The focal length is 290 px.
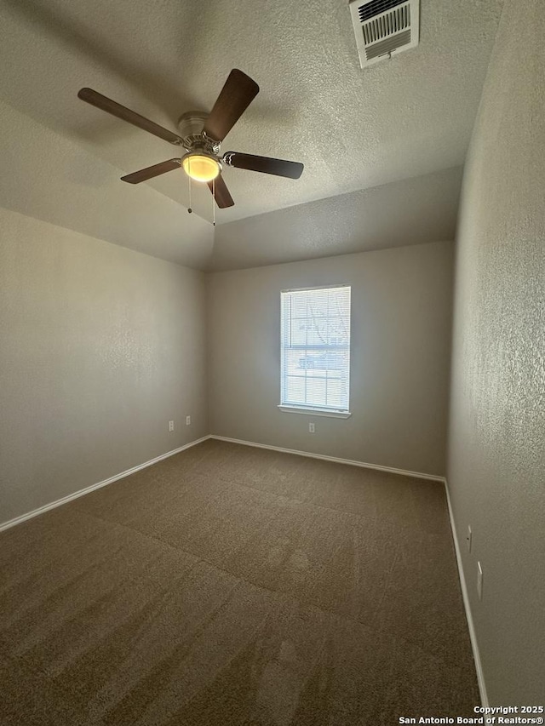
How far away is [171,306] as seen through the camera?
12.4 ft

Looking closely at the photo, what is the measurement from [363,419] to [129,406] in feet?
8.95

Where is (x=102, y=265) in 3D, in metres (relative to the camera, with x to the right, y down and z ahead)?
(-1.77, -1.02, 3.00)

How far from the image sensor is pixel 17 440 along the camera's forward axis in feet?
7.84

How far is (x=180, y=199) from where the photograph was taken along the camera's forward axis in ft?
8.89

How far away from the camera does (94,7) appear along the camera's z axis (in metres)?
1.15

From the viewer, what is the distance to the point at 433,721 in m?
1.11

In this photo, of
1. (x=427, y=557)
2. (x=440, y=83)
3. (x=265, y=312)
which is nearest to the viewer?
(x=440, y=83)

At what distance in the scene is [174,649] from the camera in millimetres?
1375

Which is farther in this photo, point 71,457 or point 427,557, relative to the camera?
point 71,457

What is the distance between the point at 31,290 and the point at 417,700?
3561 millimetres

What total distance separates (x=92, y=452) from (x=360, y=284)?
3431 mm

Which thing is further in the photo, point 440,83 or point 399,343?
point 399,343

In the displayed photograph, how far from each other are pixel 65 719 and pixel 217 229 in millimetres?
3711

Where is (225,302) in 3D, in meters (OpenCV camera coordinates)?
(-0.69, -0.88, 4.20)

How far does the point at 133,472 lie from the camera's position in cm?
329

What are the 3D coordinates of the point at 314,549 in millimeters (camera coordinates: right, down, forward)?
(303, 1342, 2068)

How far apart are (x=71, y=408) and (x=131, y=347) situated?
88 centimetres

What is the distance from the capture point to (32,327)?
8.14 feet

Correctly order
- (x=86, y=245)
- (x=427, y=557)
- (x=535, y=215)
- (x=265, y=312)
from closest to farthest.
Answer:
1. (x=535, y=215)
2. (x=427, y=557)
3. (x=86, y=245)
4. (x=265, y=312)

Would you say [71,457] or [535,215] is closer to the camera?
[535,215]

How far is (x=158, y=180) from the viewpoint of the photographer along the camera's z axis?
2.39 m

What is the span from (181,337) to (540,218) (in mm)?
3760
